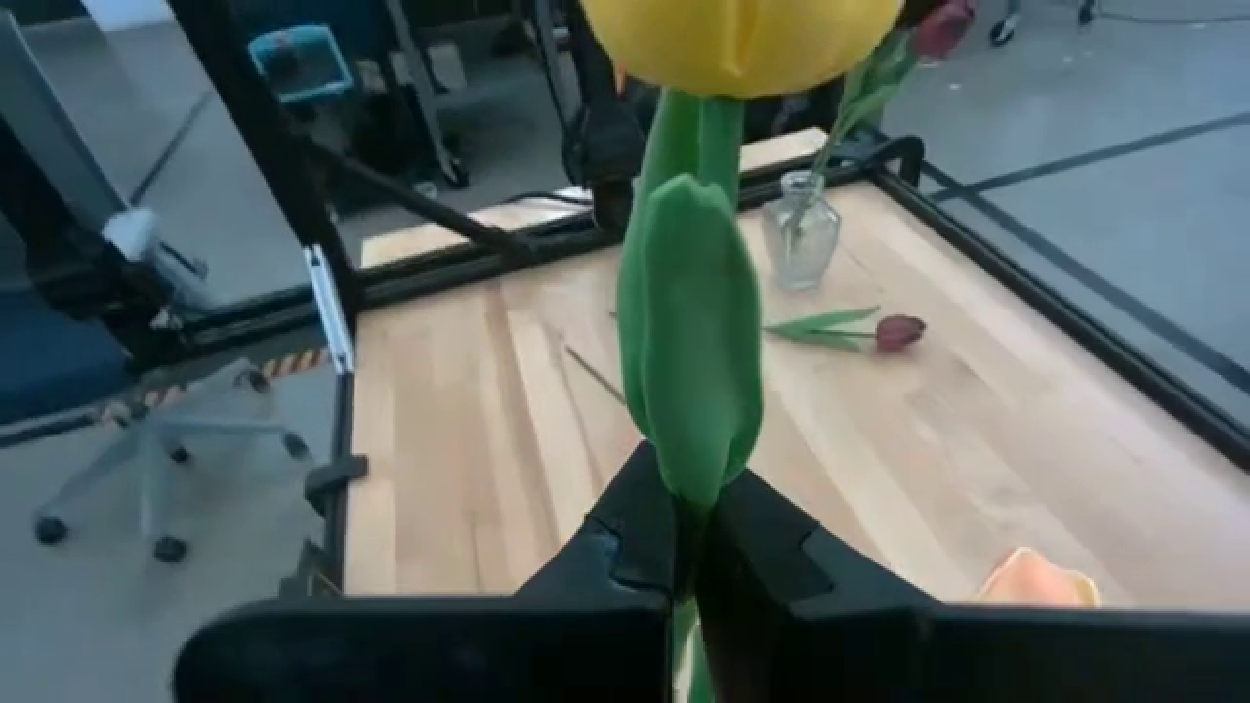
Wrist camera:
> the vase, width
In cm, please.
I'd estimate 7.8 cm.
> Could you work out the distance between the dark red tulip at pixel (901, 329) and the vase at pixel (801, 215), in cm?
Estimated: 15.8 cm.
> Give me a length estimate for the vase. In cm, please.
Roughly 13.0 cm at its longest.
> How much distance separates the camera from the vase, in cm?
Estimated at 67.4 cm.
